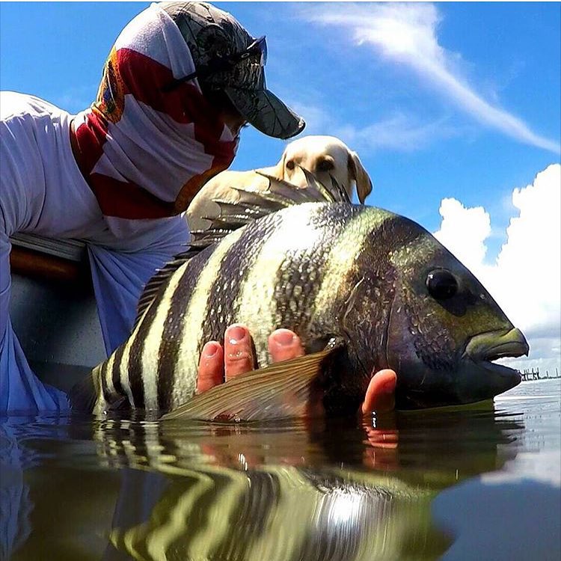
Depth of the sunglasses from the viewer in m?
1.32 meters
Measure longest side of the sunglasses. Give it in m.
0.16 meters
